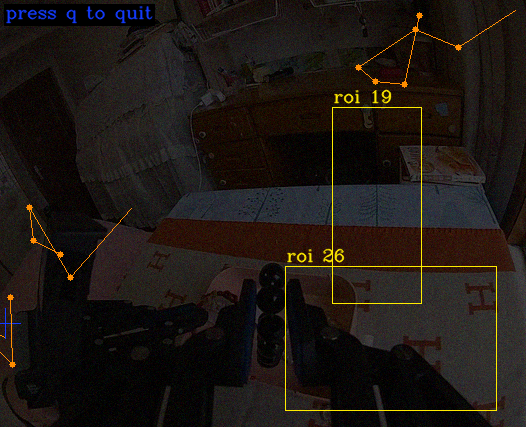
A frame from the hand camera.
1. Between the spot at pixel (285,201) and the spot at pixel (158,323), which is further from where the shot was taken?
The spot at pixel (285,201).
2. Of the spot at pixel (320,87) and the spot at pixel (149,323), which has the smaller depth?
The spot at pixel (149,323).
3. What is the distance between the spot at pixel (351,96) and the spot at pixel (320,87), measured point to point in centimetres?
Roughly 13.9 cm.
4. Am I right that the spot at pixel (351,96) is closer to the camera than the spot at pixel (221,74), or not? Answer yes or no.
Yes.
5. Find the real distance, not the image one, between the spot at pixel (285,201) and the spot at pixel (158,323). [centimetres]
Roughly 33.0 cm.
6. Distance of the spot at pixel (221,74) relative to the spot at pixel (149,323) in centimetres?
Roughly 138.6 cm.
